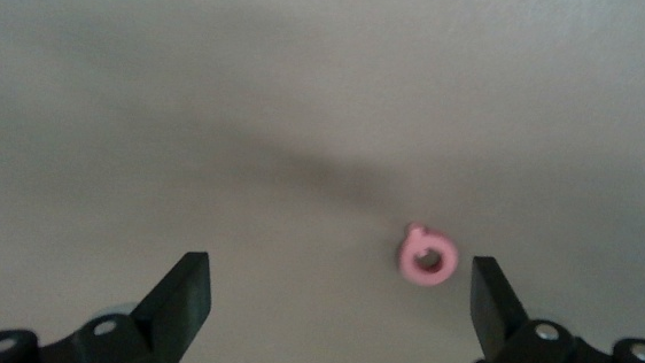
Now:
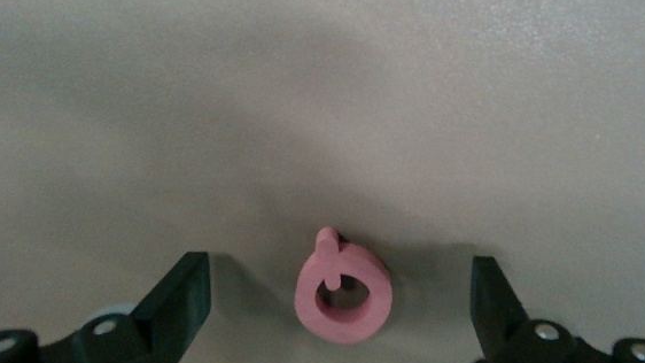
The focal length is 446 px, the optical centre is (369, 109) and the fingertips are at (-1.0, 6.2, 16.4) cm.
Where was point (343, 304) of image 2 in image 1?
[427, 264]
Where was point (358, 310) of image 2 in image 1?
[434, 267]
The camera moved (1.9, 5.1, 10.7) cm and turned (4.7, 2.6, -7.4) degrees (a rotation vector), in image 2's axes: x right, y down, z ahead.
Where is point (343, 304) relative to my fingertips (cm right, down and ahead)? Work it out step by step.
Match in image 1: (427, 264)
Lens distortion: small
Without the rotation = (427, 264) rotated by (-4.7, -2.6, 7.4) degrees = (385, 311)
Shift in x = 385 - 343 = 42 px
Pixels from centre = 385 - 369 = 16 px
Depth = (focal length * move right - pixels from centre * move ahead) / shift = (446 * 1.9 - 16 * 10.7) / 42 = (847.4 - 171.2) / 42 = 676.2 / 42 = 16.1 cm
Right of the camera = (x - centre x) * depth / focal length = (343 - 369) * 16.1 / 446 = -0.9 cm
Down from the camera = (y - centre y) * depth / focal length = (304 - 109) * 16.1 / 446 = 7.0 cm
From the fingertips = (right, down, depth) - fingertips = (-0.9, 7.0, 16.1) - (-1.0, 6.2, 16.4) = (0.1, 0.8, -0.3) cm
Would closing now pinch that exact spot? yes
